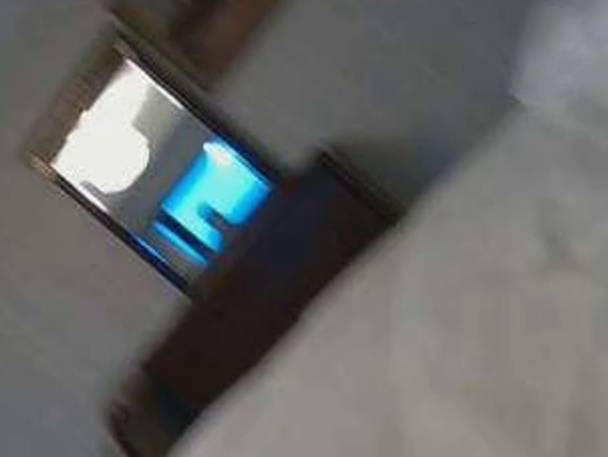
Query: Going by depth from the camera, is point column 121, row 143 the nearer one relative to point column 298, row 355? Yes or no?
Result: No.
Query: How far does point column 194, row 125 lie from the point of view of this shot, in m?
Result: 3.49m.
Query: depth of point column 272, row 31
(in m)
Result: 3.43m.
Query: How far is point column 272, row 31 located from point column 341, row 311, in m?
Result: 2.40m.
